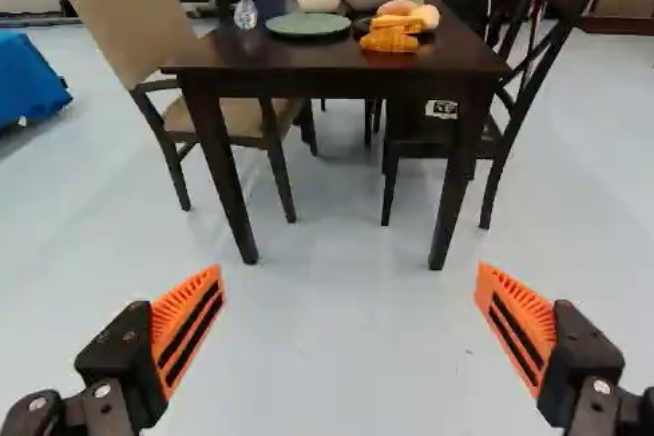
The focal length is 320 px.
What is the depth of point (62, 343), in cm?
94.9
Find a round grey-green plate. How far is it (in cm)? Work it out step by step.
Position in the image: (300, 26)
Edges: (266, 25), (349, 25)
Size in the image = 349 − 266 = 83 px
Actual size ≈ 23.6 cm
Depth = focal length × actual size ÷ size in the image = 320 × 23.6 ÷ 83 = 91.0 cm
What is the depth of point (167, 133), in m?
1.103
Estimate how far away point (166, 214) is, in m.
1.350
